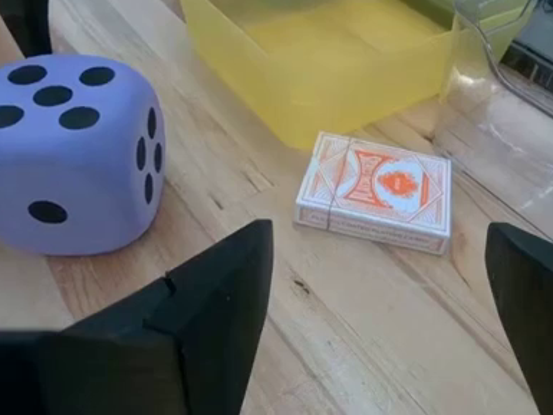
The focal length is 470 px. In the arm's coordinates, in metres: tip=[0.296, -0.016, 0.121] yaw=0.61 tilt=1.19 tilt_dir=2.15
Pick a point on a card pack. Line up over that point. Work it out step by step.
Card pack: pixel (377, 193)
Spot straight below the gripper: below the image
Gap right in the image ≈ 0.023 m
Gap up in the image ≈ 0.127 m
Image right, in the arm's axes = (cos(yaw), sin(yaw)) = (cos(0.61), sin(0.61)) = (0.820, 0.573)
Image up, in the arm's axes = (-sin(yaw), cos(yaw)) = (-0.573, 0.820)
Move = gap right × image right + gap up × image up = 0.023 × (0.820, 0.573) + 0.127 × (-0.573, 0.820) = (-0.054, 0.117) m
New position = tip + move = (0.296, -0.016) + (-0.054, 0.117) = (0.242, 0.101) m
Distance to move = √((-0.054)² + 0.117²) = 0.129 m
Lined up to begin with (within 0.02 m)? 0.129 ≥ 0.02, so no
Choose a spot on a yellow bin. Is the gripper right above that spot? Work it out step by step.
Yellow bin: pixel (323, 29)
Spot straight below the gripper: below the image
Gap right in the image ≈ -0.015 m
Gap up in the image ≈ 0.351 m
Image right, in the arm's axes = (cos(yaw), sin(yaw)) = (cos(0.61), sin(0.61)) = (0.820, 0.573)
Image up, in the arm's axes = (-sin(yaw), cos(yaw)) = (-0.573, 0.820)
Move = gap right × image right + gap up × image up = -0.015 × (0.820, 0.573) + 0.351 × (-0.573, 0.820) = (-0.213, 0.279) m
New position = tip + move = (0.296, -0.016) + (-0.213, 0.279) = (0.083, 0.263) m
Distance to move = √((-0.213)² + 0.279²) = 0.351 m
Lined up (within 0.02 m)? 0.351 ≥ 0.02, so no
